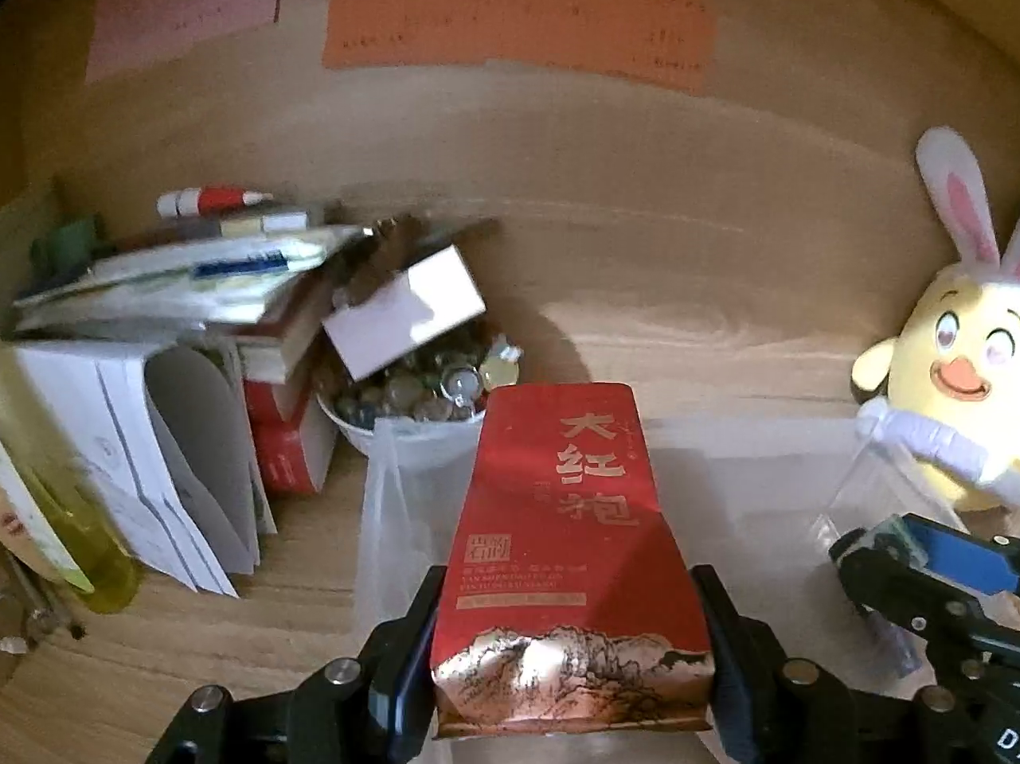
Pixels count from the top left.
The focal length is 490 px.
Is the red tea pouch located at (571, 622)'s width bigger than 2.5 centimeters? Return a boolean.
True
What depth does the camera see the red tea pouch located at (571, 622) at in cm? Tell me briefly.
Roughly 8.9 centimeters.
